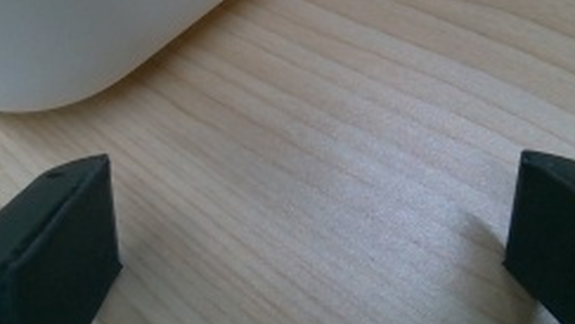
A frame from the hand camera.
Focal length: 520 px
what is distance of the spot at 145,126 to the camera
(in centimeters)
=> From the lens, the spot at 145,126 is about 14.3cm away.
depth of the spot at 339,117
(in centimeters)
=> The spot at 339,117 sits 14.5cm from the camera.
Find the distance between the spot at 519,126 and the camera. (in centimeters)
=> From where the picture was taken, the spot at 519,126 is about 14.4cm away.
